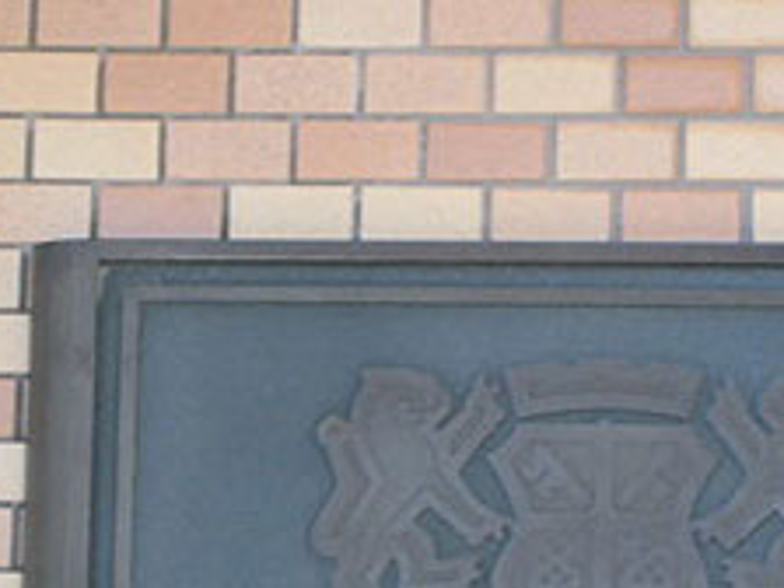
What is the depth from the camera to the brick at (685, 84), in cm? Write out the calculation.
Edges: (624, 84), (746, 84)
Real size across the view ≈ 9.2 cm
Size in the image = 746 − 624 = 122 px
Focal length ≈ 5370 px
Distance = focal length × real size / size in the image = 5370 × 9.2 / 122 = 405.0 cm
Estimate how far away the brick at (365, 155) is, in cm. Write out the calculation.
Edges: (297, 151), (418, 151)
Real size across the view ≈ 9.3 cm
Size in the image = 418 − 297 = 121 px
Distance = focal length × real size / size in the image = 5370 × 9.3 / 121 = 412.7 cm
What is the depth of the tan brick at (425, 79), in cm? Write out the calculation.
Edges: (365, 83), (486, 83)
Real size across the view ≈ 9.3 cm
Size in the image = 486 − 365 = 121 px
Distance = focal length × real size / size in the image = 5370 × 9.3 / 121 = 412.7 cm
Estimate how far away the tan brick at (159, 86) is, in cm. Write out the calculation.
Edges: (103, 82), (230, 82)
Real size across the view ≈ 9.8 cm
Size in the image = 230 − 103 = 127 px
Distance = focal length × real size / size in the image = 5370 × 9.8 / 127 = 414.4 cm
